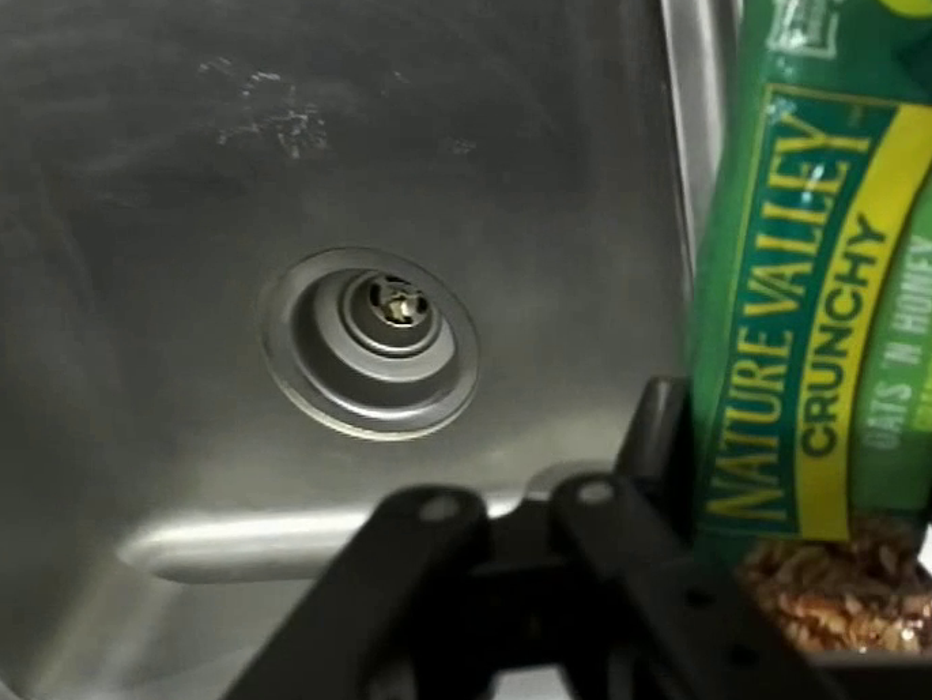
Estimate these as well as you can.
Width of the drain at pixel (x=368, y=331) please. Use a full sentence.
The width of the drain at pixel (x=368, y=331) is 11.4 cm.
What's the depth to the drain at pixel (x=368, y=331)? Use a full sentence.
Looking through the camera, the drain at pixel (x=368, y=331) is about 54.0 cm away.
